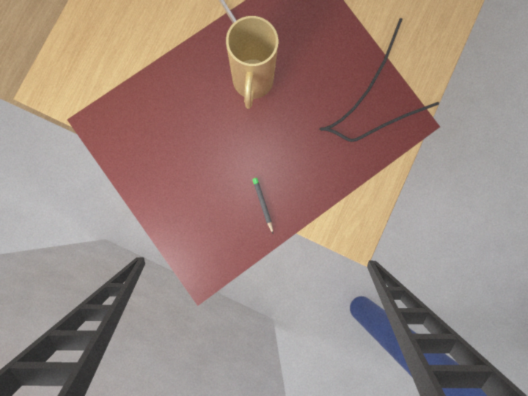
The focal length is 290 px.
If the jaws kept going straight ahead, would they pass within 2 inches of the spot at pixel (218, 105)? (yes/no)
no

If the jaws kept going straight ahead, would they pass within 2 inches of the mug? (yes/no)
no

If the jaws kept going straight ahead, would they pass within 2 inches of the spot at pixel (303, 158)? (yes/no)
no

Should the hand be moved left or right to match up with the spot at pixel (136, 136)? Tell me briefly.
Left, judging by the image.

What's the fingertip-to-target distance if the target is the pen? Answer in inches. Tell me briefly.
The pen is 13.8 inches away.

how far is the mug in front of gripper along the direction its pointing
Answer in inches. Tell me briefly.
The mug is 16.9 inches ahead.

